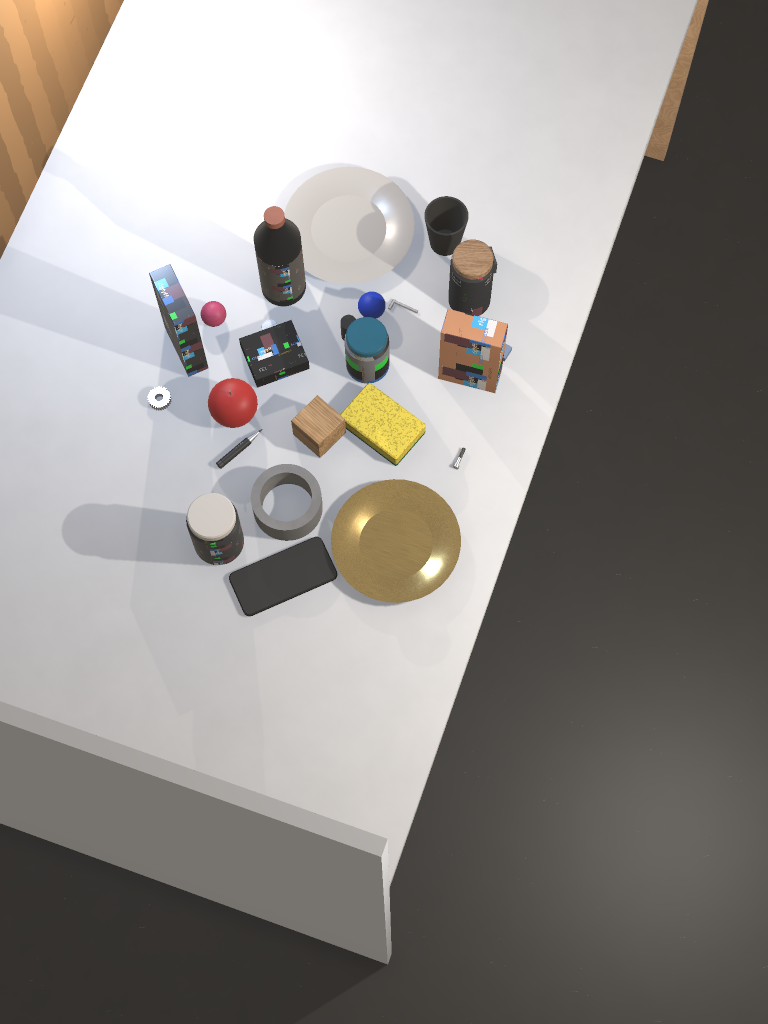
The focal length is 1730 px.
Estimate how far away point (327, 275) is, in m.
2.679
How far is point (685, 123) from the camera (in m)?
3.600
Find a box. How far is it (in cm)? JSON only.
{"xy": [274, 353], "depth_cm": 261.9}
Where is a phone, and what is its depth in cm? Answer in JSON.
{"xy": [283, 576], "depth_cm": 252.4}
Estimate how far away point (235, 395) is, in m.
2.555
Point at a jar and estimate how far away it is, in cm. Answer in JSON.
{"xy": [471, 277], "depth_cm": 254.1}
